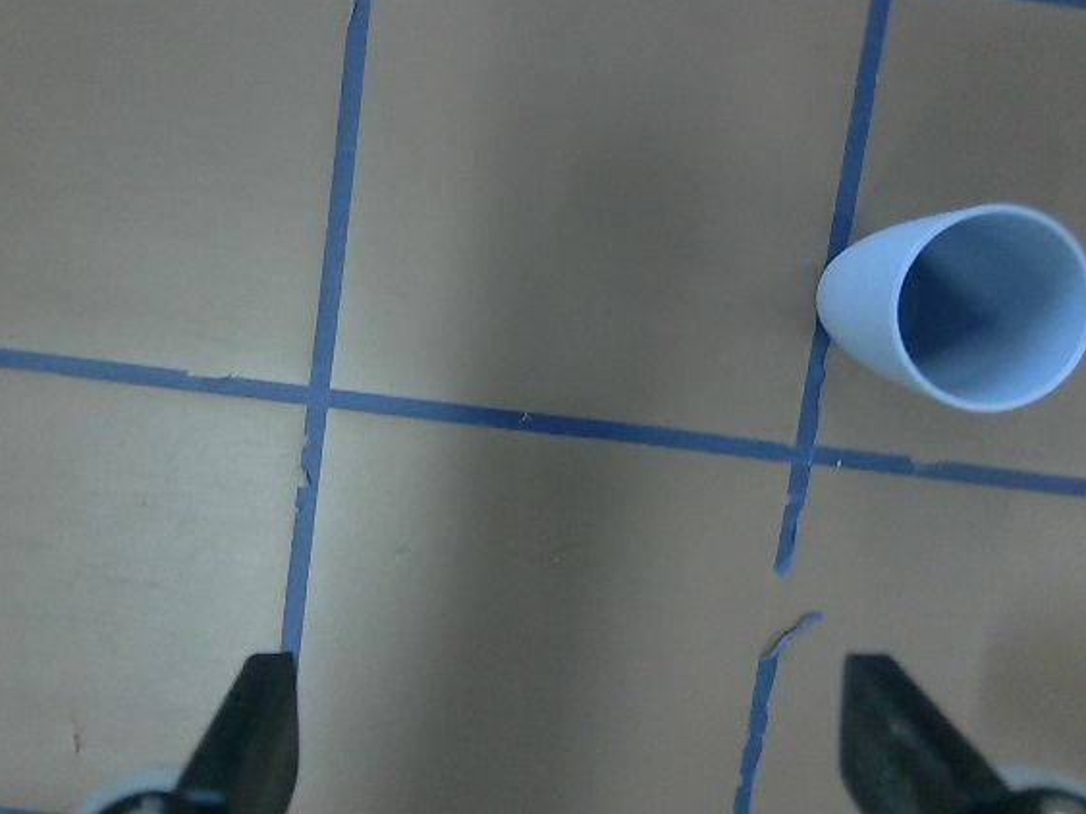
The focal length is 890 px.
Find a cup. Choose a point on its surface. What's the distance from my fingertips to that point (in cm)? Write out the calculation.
Where the fingertips would meet: pixel (562, 674), depth ~ 16.0 cm
Cup: pixel (965, 303), depth ~ 40.7 cm
Ahead = object depth - fingertip depth = 40.7 - 16.0 = 24.7 cm
Right of the fingertips ~ 20.2 cm
Down from the fingertips ~ -7.9 cm
Straight-line distance = sqrt(ahead**2 + right**2 + down**2) = sqrt(24.7**2 + 20.2**2 + (-7.9)**2) = 32.9 cm
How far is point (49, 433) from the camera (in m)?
0.435
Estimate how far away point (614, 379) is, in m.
0.435
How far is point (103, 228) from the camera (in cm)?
42.3
